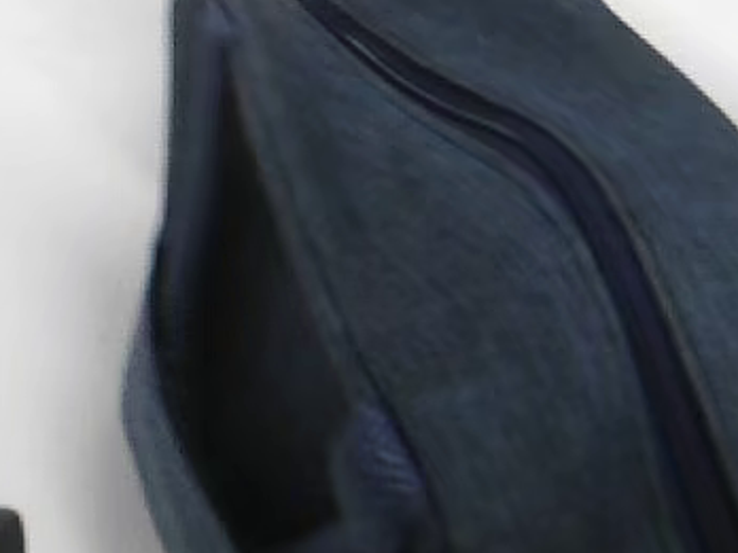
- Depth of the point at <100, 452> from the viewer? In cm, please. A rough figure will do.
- 36 centimeters
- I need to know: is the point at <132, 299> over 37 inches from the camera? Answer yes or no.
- no
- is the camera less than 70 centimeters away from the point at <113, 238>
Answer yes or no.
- yes
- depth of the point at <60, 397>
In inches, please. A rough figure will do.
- 15 inches
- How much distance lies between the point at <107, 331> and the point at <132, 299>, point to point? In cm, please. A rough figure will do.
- 2 centimeters
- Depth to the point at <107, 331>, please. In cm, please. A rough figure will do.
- 40 centimeters
